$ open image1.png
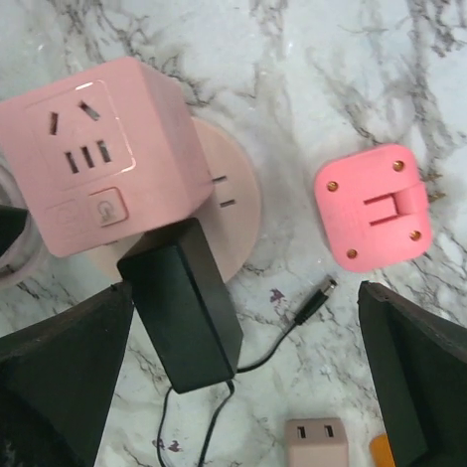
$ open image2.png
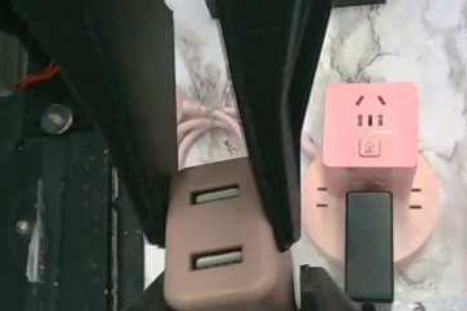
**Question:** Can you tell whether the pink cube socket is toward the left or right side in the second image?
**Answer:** Right.

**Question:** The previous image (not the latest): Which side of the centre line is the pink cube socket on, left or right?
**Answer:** Left.

